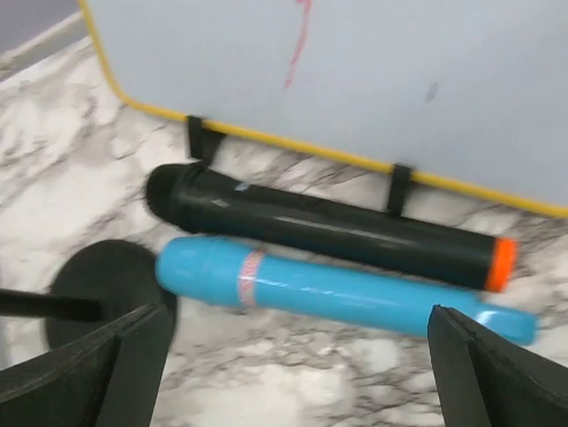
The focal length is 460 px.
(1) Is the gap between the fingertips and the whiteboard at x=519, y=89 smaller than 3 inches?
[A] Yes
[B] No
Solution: B
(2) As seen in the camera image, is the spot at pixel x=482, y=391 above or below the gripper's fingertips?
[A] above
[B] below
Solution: B
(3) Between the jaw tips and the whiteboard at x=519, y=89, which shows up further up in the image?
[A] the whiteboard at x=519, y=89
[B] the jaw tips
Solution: A
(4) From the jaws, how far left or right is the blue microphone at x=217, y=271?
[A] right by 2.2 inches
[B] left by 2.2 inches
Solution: B
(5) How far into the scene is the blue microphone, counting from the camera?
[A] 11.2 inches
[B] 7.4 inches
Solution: A
